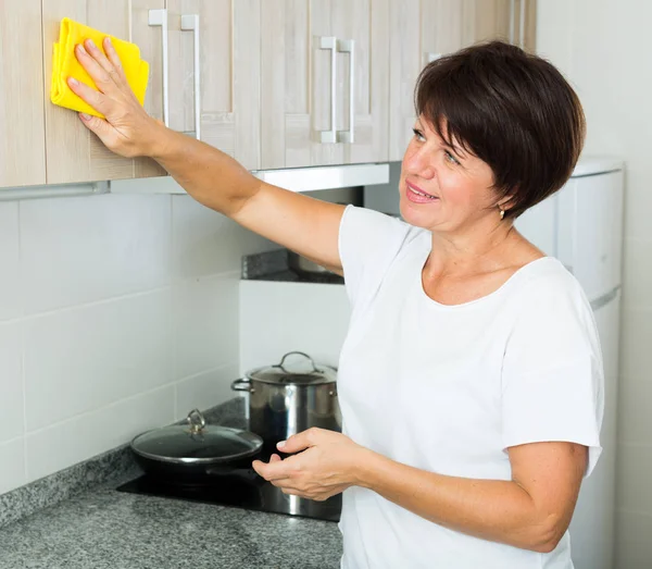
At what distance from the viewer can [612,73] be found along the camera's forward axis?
2.90 metres

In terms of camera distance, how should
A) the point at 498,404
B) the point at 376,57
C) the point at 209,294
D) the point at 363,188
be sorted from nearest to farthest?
the point at 498,404, the point at 376,57, the point at 209,294, the point at 363,188

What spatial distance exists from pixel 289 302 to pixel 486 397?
1.19 metres

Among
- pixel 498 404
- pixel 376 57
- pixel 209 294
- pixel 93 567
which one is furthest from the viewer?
pixel 209 294

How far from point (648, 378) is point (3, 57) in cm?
234

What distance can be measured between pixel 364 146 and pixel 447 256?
57 centimetres

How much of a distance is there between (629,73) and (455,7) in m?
0.82

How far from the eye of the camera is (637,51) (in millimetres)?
2861

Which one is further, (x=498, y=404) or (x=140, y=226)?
(x=140, y=226)

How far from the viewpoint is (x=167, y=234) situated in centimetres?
217

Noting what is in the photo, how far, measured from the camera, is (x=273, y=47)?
1600mm

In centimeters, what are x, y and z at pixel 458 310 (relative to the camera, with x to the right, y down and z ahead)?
(18, 4, 135)

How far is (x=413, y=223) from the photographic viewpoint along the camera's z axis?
1.32m

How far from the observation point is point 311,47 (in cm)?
172

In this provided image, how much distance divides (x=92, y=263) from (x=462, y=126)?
3.01 ft

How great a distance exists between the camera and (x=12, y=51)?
105cm

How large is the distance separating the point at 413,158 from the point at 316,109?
0.47 meters

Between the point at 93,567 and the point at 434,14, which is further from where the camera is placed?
the point at 434,14

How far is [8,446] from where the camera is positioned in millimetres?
1735

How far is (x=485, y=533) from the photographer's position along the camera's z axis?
127 centimetres

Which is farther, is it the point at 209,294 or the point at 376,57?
the point at 209,294

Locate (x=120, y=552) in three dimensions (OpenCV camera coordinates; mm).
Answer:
(-346, 450, 1631)

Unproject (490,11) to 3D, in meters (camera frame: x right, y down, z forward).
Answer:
(0.43, -0.72, 2.55)
